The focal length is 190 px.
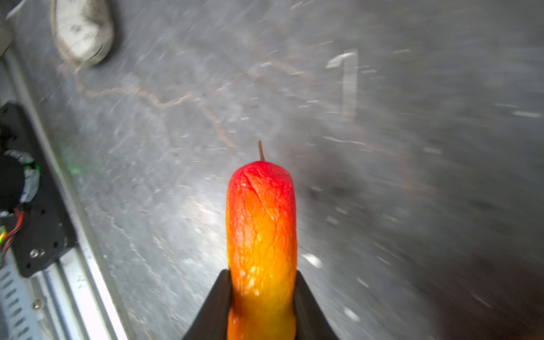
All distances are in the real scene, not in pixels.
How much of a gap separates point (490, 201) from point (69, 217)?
420 millimetres

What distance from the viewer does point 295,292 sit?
2.99 inches

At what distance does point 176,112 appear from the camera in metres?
0.213

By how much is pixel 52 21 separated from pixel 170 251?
0.924ft

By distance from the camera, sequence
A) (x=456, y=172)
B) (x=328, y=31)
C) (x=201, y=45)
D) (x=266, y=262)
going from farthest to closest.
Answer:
(x=201, y=45) > (x=328, y=31) > (x=456, y=172) > (x=266, y=262)

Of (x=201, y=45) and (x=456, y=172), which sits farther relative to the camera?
(x=201, y=45)

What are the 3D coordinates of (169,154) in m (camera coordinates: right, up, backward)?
(-0.105, 0.015, -0.210)

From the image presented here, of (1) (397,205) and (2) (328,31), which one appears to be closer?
(1) (397,205)

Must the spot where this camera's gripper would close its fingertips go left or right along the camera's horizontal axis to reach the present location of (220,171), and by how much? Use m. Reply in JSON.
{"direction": "left", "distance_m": 0.045}

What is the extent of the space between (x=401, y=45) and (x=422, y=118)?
7.0cm

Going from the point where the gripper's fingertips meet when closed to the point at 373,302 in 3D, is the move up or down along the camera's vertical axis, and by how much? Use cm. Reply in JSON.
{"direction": "down", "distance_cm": 5.7}

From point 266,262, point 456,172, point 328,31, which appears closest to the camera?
point 266,262

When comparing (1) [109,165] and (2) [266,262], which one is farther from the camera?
(1) [109,165]

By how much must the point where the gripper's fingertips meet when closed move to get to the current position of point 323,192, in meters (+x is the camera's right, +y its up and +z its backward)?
(0.056, 0.029, -0.086)

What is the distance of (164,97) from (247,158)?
0.120 meters

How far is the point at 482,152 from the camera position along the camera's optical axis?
0.164 m

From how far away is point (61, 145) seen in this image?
0.235 meters

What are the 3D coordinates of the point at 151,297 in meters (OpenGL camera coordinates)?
(-0.116, -0.124, -0.196)

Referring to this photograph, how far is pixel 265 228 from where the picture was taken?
0.071 metres

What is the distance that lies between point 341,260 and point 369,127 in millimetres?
118

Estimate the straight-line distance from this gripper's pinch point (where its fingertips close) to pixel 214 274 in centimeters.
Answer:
11.5

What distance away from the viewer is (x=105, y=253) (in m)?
0.210

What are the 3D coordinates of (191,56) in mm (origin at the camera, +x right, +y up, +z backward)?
(-83, 120, -218)

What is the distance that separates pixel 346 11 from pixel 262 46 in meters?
0.090

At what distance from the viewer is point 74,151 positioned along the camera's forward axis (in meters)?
0.231

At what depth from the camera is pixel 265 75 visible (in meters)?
0.201

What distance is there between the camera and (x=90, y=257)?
211mm
